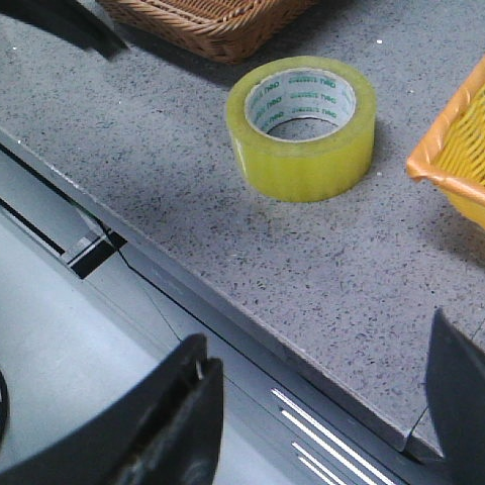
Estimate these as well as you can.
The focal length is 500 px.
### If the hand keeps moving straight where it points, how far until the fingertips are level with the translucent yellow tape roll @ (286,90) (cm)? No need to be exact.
around 31 cm

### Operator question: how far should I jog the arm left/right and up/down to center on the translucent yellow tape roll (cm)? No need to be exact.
left: 3 cm; up: 4 cm

